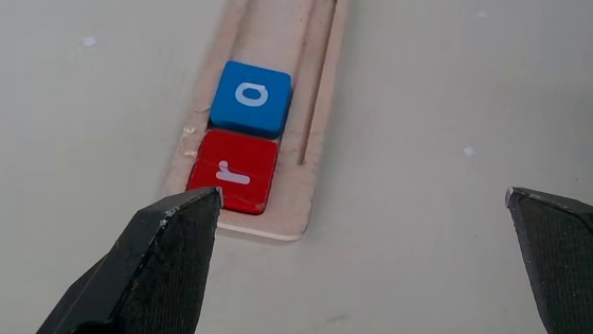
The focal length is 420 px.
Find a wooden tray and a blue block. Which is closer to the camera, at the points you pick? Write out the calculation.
Wooden tray: pixel (283, 21), depth ≈ 20.6 cm
Blue block: pixel (250, 105), depth ≈ 17.4 cm
Depths: 17.4 < 20.6
Answer: blue block
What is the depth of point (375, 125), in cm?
19.1
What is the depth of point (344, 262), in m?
0.162
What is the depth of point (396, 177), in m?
0.182
